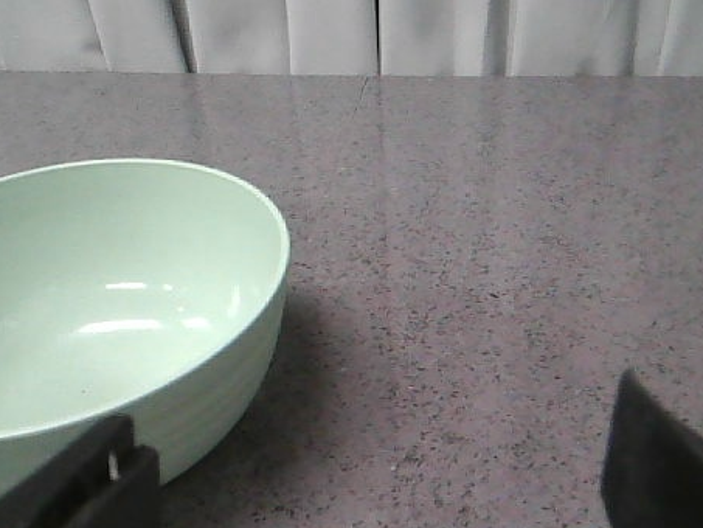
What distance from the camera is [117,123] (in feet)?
2.283

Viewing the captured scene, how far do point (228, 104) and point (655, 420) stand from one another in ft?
2.168

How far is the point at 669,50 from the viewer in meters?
0.712

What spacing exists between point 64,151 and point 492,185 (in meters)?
0.360

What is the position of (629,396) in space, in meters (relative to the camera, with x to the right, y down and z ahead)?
(0.040, 0.019, 0.110)

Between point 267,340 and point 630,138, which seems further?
point 630,138

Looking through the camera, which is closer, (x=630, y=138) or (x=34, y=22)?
(x=630, y=138)

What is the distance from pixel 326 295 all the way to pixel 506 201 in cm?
16.5

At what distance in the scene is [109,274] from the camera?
0.424 meters

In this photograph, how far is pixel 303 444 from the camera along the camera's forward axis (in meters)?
0.368

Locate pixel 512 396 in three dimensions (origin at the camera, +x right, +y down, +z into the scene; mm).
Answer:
(82, 67, 387)

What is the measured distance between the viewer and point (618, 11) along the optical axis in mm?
697

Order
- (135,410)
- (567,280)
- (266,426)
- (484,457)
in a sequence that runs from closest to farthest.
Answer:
1. (135,410)
2. (484,457)
3. (266,426)
4. (567,280)

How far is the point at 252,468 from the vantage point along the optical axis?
0.358m

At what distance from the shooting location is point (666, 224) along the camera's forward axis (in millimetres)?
513

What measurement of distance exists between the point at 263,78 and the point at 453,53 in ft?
0.631

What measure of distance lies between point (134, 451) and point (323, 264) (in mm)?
387

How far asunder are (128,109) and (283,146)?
179mm

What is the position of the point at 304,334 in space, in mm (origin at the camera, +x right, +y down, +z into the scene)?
(-27, 40, 436)

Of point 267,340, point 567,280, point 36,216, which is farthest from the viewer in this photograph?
point 567,280

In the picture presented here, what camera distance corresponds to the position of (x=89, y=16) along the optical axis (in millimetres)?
774

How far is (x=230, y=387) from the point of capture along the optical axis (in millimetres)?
300

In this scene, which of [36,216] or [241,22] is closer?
[36,216]
